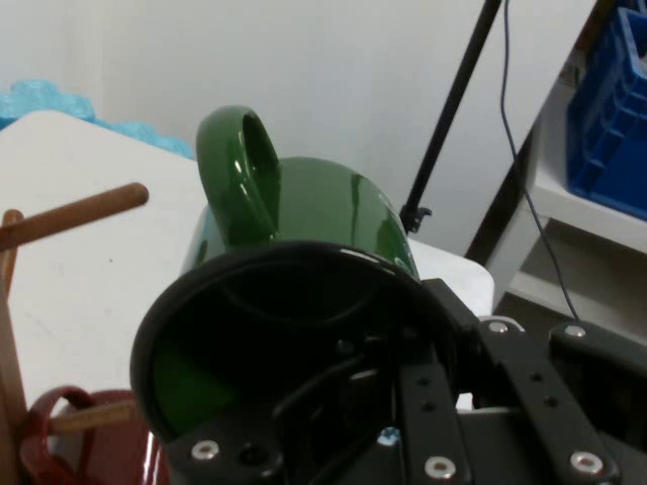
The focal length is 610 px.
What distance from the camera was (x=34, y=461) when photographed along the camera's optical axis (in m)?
0.30

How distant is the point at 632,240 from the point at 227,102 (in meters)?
0.74

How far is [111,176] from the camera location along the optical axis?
2.194ft

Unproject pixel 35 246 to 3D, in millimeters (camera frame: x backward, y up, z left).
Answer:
(-572, -4, 267)

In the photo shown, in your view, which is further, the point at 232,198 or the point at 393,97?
the point at 393,97

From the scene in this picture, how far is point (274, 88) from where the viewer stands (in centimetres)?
106.4

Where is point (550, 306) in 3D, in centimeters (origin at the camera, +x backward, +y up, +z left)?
(-119.5, -12.6, -43.9)

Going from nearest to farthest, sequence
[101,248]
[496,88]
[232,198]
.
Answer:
[232,198] → [101,248] → [496,88]

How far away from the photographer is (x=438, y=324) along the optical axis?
0.15 meters

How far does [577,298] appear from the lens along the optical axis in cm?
120.7

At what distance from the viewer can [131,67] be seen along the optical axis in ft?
3.58

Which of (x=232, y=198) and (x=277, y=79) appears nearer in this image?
(x=232, y=198)

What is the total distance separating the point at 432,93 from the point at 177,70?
443 millimetres

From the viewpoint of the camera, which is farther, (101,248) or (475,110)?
(475,110)

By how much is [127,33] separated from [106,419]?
901 mm

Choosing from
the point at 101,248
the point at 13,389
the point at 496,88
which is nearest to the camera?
the point at 13,389

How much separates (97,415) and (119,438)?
0.04m

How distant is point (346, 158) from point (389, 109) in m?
0.13

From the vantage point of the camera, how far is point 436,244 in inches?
47.81

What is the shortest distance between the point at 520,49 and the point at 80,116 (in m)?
0.64

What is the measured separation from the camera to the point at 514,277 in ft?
4.04

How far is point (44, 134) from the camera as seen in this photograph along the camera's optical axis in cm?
69.6

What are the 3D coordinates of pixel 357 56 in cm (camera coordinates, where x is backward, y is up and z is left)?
(-100.0, 30.3, -5.4)
